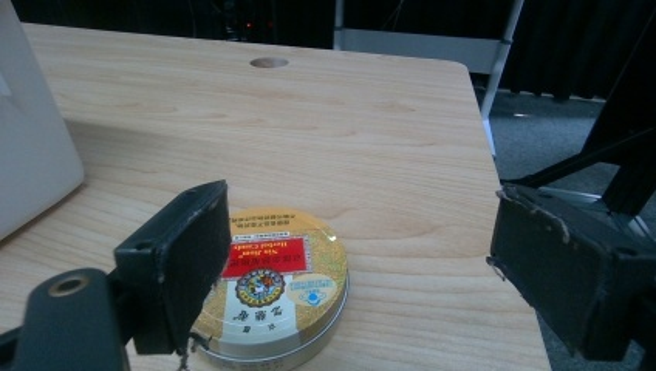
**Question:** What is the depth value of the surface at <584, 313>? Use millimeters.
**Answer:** 64 mm

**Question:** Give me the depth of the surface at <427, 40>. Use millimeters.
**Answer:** 1258 mm

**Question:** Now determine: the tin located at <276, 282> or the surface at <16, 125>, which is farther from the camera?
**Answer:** the surface at <16, 125>

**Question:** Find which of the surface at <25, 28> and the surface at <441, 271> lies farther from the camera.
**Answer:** the surface at <25, 28>

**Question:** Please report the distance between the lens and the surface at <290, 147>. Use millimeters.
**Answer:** 259 mm

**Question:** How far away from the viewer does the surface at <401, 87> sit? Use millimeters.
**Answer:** 374 mm

